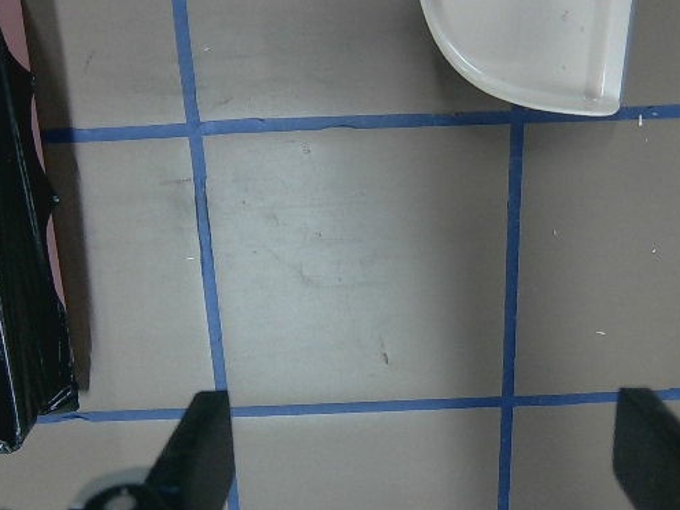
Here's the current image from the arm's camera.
**how far away is the surface at (274, 432) from the camera in this shot
Report lengths in inches.**
~21.6 inches

**Distance, the surface at (477, 269) to the surface at (660, 278) in inches?**
~5.8 inches

**What is the direct line distance between the surface at (274, 432) and the surface at (660, 91) in inches?**
~16.0 inches

**what is distance of the surface at (660, 278) to the camera
Report lengths in inches.**
~19.5 inches

**Estimate how far from the lens the surface at (306, 262) is. Report lengths in inches.**
~19.8 inches

**Now find how far the surface at (306, 262) is from the surface at (429, 276). Report lengths in inches.**
~3.8 inches

**What's the z-distance of the surface at (660, 91) from the camera in inches?**
~17.8 inches

